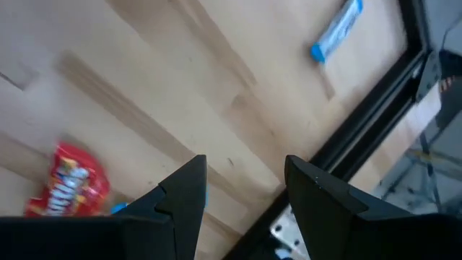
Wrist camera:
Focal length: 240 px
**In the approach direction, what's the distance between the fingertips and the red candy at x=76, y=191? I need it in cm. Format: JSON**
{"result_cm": 5.4}

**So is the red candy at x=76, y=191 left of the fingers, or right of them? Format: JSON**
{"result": "left"}

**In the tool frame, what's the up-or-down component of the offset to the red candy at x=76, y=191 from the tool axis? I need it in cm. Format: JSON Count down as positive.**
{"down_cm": 5.2}

